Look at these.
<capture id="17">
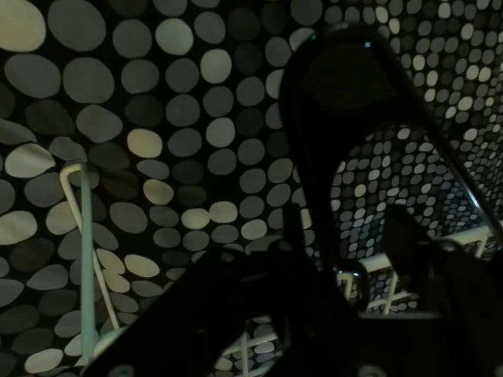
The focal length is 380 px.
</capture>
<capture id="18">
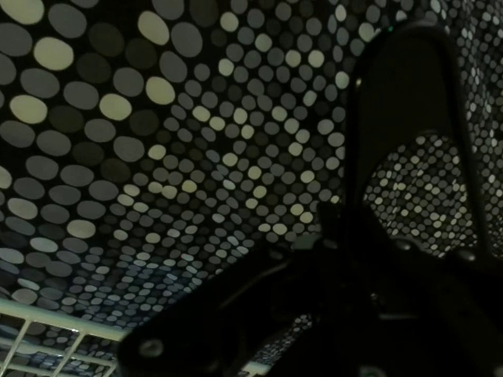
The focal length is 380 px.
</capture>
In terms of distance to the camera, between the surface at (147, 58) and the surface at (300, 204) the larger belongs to the surface at (300, 204).
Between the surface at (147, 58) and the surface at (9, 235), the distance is 206 mm.
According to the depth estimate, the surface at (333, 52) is 297 mm from the camera.
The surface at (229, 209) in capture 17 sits 306 mm from the camera.
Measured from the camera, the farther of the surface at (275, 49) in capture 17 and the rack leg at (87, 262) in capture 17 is the surface at (275, 49) in capture 17.
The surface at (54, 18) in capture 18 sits 250 mm from the camera.
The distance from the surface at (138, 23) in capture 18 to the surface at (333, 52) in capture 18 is 144 mm.
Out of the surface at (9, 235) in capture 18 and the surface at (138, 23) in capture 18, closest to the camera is the surface at (138, 23) in capture 18.
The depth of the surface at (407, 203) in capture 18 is 393 mm.
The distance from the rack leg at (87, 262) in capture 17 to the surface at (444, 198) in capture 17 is 358 mm.
